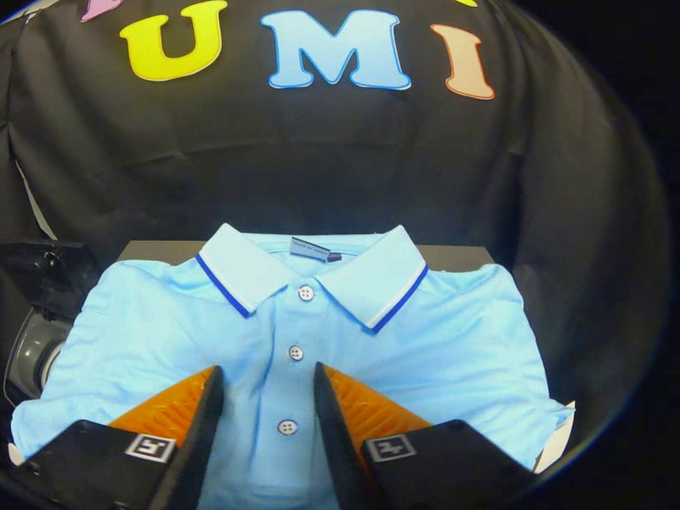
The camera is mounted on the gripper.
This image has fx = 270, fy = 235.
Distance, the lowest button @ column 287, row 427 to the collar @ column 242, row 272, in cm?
11.8 centimetres

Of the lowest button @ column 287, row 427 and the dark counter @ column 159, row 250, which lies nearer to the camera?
The lowest button

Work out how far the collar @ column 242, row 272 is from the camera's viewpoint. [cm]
17.7 centimetres

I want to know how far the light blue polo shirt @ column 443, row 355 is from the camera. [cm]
14.4 centimetres

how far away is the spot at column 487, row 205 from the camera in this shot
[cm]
78.2 centimetres

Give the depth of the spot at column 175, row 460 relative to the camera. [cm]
4.5 centimetres

